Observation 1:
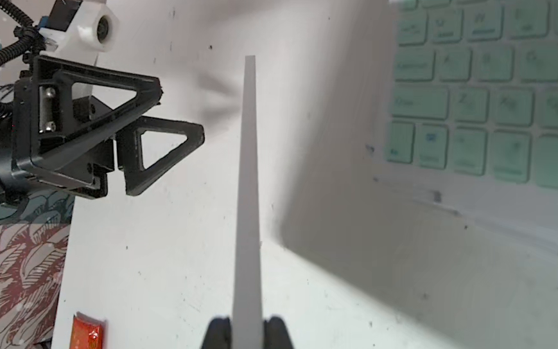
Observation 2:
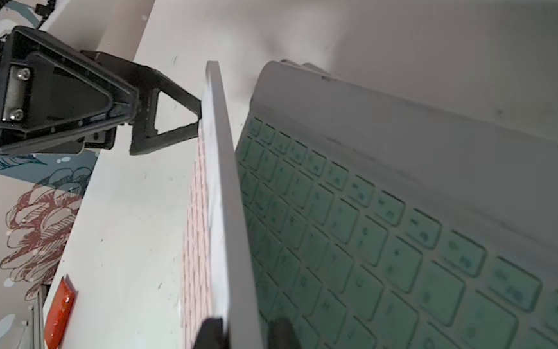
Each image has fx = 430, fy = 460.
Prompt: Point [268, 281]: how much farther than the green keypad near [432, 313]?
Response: About 7.5 cm.

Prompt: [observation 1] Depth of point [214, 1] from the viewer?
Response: About 42.3 cm.

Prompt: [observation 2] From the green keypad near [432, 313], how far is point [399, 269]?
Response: About 1.7 cm.

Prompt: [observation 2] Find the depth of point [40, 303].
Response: About 85.3 cm.

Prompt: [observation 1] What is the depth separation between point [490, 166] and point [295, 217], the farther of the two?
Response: About 13.2 cm.

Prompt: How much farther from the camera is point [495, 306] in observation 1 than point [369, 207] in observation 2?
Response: 4.9 cm.

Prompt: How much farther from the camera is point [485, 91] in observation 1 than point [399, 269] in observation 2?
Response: 3.3 cm.

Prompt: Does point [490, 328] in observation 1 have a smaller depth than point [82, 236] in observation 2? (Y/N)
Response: Y.

